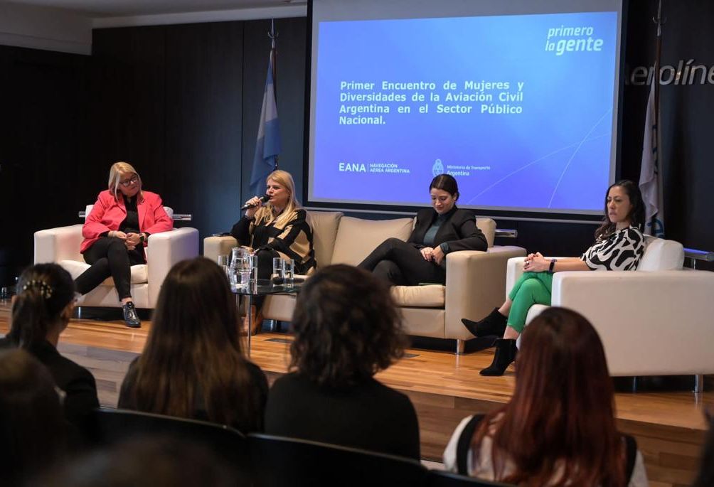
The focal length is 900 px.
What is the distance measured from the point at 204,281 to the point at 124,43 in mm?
7098

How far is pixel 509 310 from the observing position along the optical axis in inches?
194

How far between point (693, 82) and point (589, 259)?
2062mm

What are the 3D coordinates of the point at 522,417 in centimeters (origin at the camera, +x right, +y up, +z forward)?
(31, -33, 171)

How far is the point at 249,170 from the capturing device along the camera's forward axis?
817 centimetres

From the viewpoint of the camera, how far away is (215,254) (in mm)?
6027

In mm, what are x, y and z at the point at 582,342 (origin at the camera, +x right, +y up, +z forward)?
(432, -190, 1726)

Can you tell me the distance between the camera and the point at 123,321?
20.5 feet

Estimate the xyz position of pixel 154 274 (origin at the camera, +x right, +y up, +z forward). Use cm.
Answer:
(-137, -21, 607)

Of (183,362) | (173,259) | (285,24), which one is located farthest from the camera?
(285,24)

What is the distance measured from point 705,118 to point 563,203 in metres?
1.10

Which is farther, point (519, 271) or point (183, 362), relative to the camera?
point (519, 271)

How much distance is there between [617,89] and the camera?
614 centimetres

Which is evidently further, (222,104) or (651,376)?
(222,104)

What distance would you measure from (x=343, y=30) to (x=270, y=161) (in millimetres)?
1260

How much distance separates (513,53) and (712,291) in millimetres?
2640

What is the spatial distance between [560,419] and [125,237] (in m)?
4.86

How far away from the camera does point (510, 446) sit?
1.71 meters

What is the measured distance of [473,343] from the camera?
579cm

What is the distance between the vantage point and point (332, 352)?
1.88m

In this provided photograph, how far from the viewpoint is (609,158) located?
618 cm

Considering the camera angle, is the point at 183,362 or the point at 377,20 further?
the point at 377,20

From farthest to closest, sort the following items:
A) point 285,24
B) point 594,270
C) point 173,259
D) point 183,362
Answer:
point 285,24 → point 173,259 → point 594,270 → point 183,362
